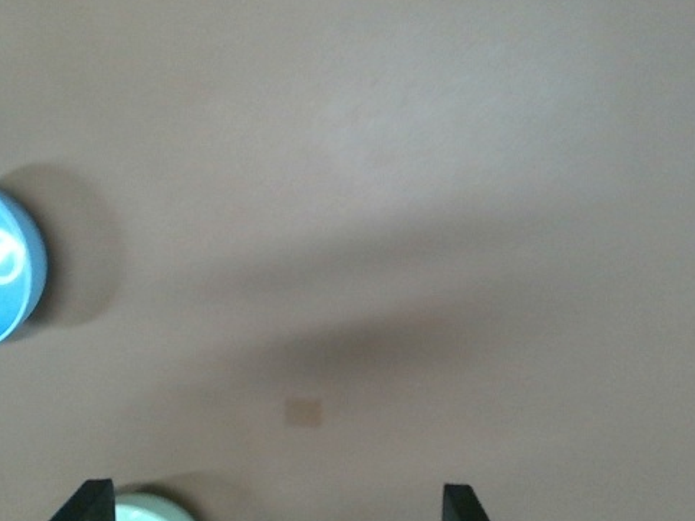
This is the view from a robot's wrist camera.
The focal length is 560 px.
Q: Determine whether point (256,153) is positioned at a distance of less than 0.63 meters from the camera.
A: Yes.
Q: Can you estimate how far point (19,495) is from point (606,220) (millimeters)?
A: 553
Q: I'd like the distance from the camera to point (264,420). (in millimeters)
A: 455
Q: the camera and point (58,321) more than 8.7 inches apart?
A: Yes.
